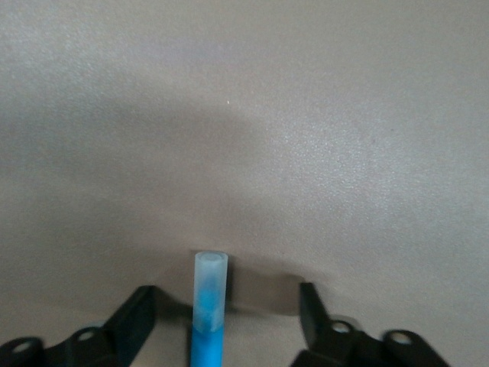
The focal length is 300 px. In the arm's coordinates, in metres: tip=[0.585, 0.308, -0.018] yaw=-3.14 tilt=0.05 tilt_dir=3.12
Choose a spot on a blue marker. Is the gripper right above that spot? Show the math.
Blue marker: pixel (211, 264)
Spot straight below the gripper: (226, 292)
Error right in the picture ≈ -0.007 m
Error up in the picture ≈ 0.026 m
Picture right, in the arm's axes = (cos(yaw), sin(yaw)) = (cos(-3.14), sin(-3.14)) = (-1.000, -0.002)
Picture up, in the arm's axes = (-sin(yaw), cos(yaw)) = (0.002, -1.000)
Move = error right × picture right + error up × picture up = -0.007 × (-1.000, -0.002) + 0.026 × (0.002, -1.000) = (0.007, -0.026) m
Target = tip + move = (0.585, 0.308) + (0.007, -0.026) = (0.592, 0.282) m
Length of the move = √(0.007² + (-0.026)²) = 0.027 m
Lined up (within 0.02 m)? 0.027 ≥ 0.02, so no
